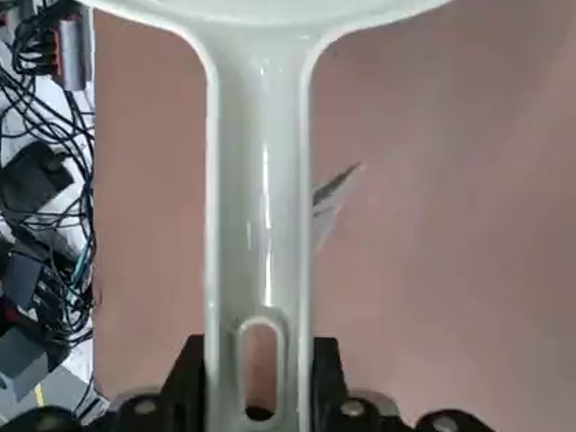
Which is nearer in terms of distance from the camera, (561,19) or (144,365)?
(561,19)

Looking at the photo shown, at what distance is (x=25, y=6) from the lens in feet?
1.941

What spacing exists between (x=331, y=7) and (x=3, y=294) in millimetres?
1011

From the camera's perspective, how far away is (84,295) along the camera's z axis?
0.927m

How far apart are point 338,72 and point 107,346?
72.9cm

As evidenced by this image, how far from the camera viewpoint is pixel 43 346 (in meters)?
1.059

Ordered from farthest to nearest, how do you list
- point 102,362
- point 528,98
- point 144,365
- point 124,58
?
point 102,362 → point 144,365 → point 124,58 → point 528,98

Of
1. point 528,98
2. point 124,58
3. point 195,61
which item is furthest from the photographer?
point 124,58

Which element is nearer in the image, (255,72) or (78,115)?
(255,72)

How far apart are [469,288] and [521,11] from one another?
28.3cm

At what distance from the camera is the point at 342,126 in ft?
1.745

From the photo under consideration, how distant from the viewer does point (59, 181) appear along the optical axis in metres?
0.801

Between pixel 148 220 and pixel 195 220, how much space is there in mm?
86

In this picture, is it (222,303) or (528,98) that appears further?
(528,98)

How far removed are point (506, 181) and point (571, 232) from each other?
7.3 centimetres

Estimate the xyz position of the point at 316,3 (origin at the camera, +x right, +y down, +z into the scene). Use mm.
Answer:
(10, -75, 185)

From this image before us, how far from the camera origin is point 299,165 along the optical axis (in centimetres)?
15.1

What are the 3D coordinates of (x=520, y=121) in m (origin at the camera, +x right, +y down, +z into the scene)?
(0.198, -0.081, 0.446)

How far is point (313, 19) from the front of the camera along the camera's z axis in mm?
179

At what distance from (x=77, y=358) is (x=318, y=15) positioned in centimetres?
110.8

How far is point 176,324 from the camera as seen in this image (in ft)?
2.784

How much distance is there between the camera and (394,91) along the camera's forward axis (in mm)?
486

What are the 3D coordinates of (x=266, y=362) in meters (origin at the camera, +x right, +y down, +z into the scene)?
(-0.006, 0.040, 0.149)
